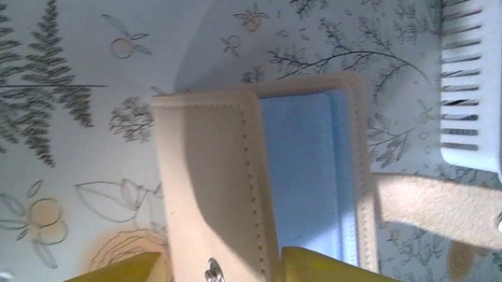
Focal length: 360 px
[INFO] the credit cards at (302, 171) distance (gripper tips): 6 cm
